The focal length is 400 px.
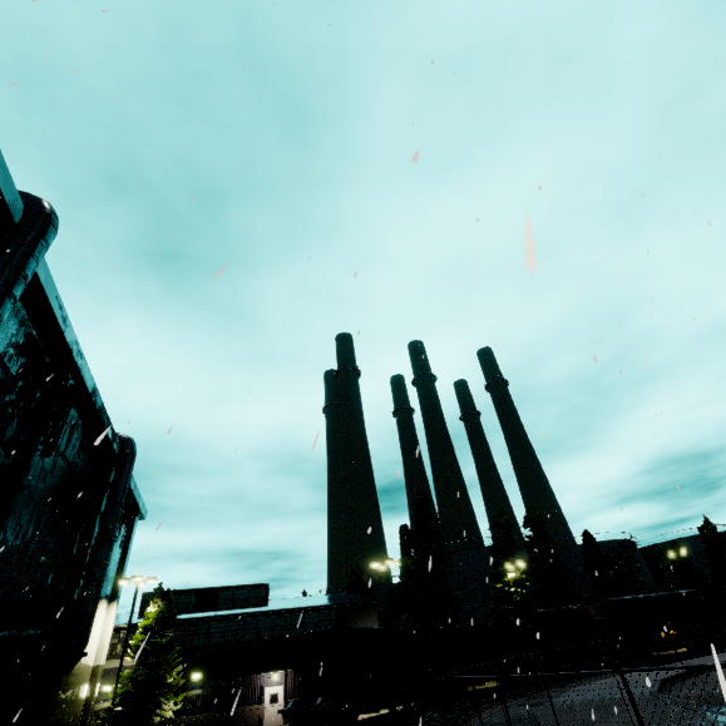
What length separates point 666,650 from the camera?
3429cm

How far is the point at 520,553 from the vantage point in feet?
173

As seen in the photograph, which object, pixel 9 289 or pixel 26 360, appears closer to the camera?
pixel 9 289

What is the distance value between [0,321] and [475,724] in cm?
2408

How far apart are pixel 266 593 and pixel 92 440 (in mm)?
23581

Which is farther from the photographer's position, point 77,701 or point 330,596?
point 330,596

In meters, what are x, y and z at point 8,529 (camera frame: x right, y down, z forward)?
(-13.01, 6.14, 15.17)

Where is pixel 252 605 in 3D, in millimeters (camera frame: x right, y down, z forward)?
(-10149, 22526, 37800)

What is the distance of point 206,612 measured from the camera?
36.5 metres

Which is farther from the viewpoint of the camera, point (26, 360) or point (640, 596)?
point (640, 596)

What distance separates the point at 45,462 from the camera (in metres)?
18.7

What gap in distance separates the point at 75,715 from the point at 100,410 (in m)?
19.7

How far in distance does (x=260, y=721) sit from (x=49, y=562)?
58.7 feet

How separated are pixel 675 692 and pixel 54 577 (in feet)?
104

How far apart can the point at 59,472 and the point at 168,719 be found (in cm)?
2231

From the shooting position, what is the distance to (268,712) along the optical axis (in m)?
32.7

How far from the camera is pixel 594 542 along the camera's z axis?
5439 centimetres

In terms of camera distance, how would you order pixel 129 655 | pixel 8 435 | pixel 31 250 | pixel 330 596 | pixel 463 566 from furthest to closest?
1. pixel 463 566
2. pixel 330 596
3. pixel 129 655
4. pixel 8 435
5. pixel 31 250

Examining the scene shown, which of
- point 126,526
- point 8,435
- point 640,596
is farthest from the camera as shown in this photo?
point 640,596

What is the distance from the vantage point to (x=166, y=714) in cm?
2729

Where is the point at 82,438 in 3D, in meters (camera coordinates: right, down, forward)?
(-15.40, 4.15, 22.56)

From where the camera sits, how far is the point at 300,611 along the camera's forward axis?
35.7 metres

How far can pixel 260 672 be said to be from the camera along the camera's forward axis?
32084 mm
